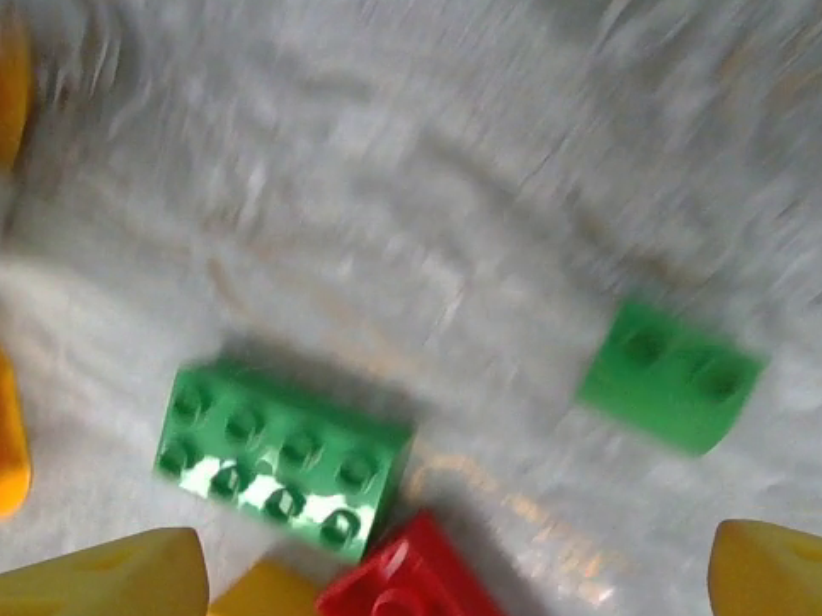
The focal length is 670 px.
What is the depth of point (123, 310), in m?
0.201
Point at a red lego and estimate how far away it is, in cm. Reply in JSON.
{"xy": [412, 615], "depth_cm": 16.8}
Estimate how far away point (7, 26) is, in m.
0.201
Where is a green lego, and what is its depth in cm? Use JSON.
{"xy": [307, 465], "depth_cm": 16.9}
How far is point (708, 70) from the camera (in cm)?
15.9
